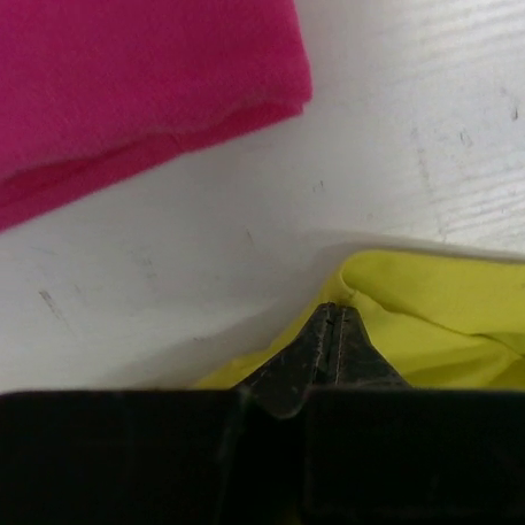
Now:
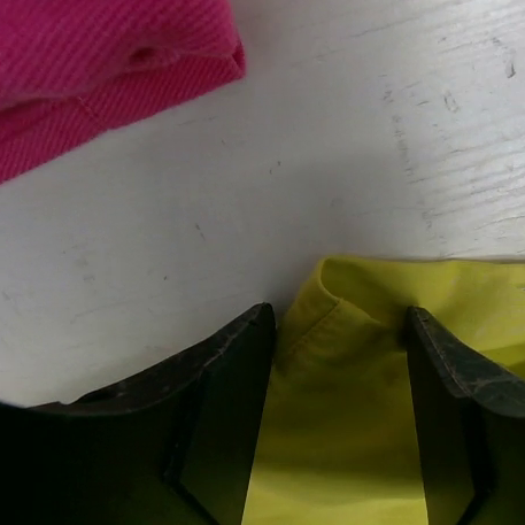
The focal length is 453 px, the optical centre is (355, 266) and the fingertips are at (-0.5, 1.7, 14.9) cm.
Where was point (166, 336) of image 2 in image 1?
[211, 328]
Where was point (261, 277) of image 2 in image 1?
[298, 278]
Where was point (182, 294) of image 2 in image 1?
[228, 292]
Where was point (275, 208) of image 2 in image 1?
[315, 220]
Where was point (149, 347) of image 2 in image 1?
[196, 338]
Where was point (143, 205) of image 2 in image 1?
[205, 214]
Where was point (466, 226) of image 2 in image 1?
[476, 240]
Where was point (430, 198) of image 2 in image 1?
[445, 216]
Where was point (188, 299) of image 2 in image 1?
[234, 296]
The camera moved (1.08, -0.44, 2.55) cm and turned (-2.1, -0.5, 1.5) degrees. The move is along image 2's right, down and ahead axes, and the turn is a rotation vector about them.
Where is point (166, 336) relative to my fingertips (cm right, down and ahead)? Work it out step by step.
Same point in image 1: (211, 328)
Lens distortion: small
With the camera's turn undone = (211, 328) rotated by (2.1, 0.5, -1.5) degrees = (217, 315)
Disparity in x = 217 − 166 = 51 px
Pixels from centre = 217 − 355 = -138 px
Depth = (focal length × move right − pixels from centre × move ahead) ÷ disparity = (453 × 1.08 − (-138) × 2.55) ÷ 51 = (489.24 − (-351.9)) ÷ 51 = 841.14 ÷ 51 = 16.5 cm
Right of the camera = (x − centre x) × depth ÷ focal length = (166 − 355) × 16.5 ÷ 453 = -6.9 cm
Down from the camera = (y − centre y) × depth ÷ focal length = (336 − 266) × 16.5 ÷ 453 = 2.5 cm
Offset = (right, down, depth) − fingertips = (-6.9, 2.5, 16.5) − (-0.5, 1.7, 14.9) = (-6.4, 0.8, 1.6) cm
Between the fingers? no
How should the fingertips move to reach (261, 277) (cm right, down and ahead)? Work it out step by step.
Same point in image 1: (298, 278)
Lens distortion: small
With the camera's turn undone = (298, 278) rotated by (2.1, 0.5, -1.5) degrees = (302, 263)
Disparity in x = 302 − 261 = 41 px
Pixels from centre = 302 − 355 = -53 px
Depth = (focal length × move right − pixels from centre × move ahead) ÷ disparity = (453 × 1.08 − (-53) × 2.55) ÷ 41 = (489.24 − (-135.15)) ÷ 41 = 624.39 ÷ 41 = 15.2 cm
Right of the camera = (x − centre x) × depth ÷ focal length = (261 − 355) × 15.2 ÷ 453 = -3.2 cm
Down from the camera = (y − centre y) × depth ÷ focal length = (277 − 266) × 15.2 ÷ 453 = 0.4 cm
Offset = (right, down, depth) − fingertips = (-3.2, 0.4, 15.2) − (-0.5, 1.7, 14.9) = (-2.7, -1.3, 0.3) cm
Between the fingers? maybe
